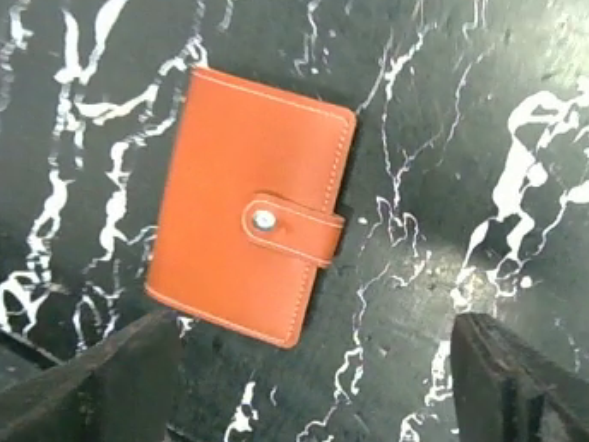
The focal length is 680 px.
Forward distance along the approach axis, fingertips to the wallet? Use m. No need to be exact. Approximately 0.10 metres.
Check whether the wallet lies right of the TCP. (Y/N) N.
